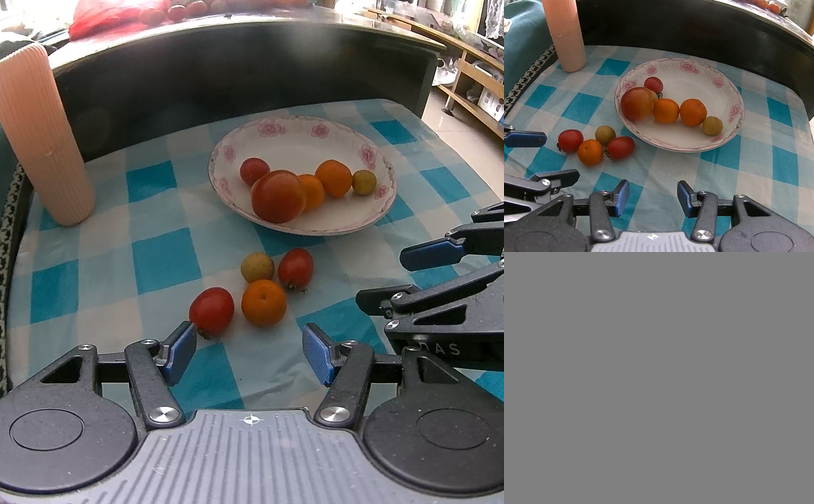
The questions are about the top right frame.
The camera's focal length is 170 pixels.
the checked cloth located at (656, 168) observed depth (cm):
19.8
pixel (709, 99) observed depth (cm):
25.6
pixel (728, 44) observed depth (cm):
28.1
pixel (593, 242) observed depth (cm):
4.9
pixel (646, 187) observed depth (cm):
18.5
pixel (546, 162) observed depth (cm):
19.3
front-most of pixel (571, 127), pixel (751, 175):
pixel (751, 175)
